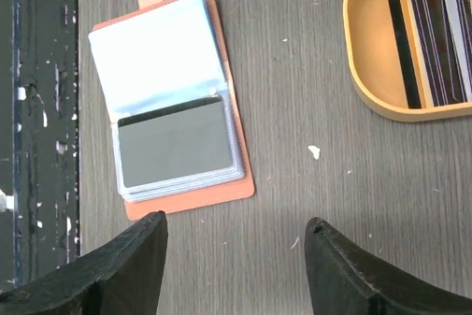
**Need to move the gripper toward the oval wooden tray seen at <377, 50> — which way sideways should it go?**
right

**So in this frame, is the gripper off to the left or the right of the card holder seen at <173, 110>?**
right

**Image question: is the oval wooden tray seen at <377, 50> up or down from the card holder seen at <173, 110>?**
up

